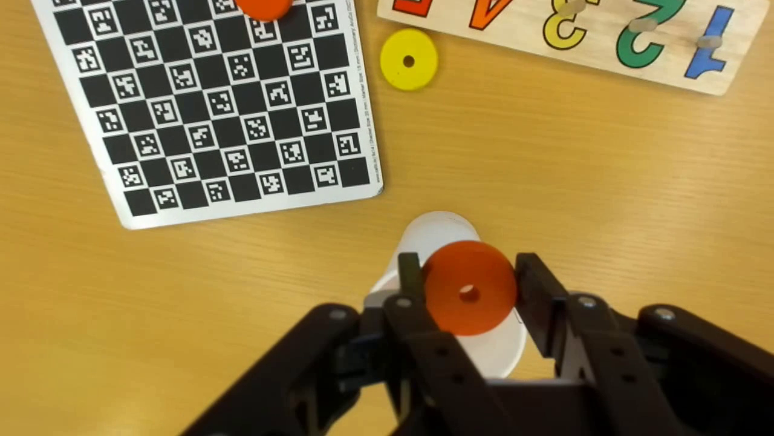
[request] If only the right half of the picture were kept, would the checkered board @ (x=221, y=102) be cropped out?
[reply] Yes
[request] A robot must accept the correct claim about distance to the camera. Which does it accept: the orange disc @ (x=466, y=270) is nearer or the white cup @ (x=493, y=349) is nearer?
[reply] The orange disc is nearer
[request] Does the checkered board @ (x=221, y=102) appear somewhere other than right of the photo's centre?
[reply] Yes
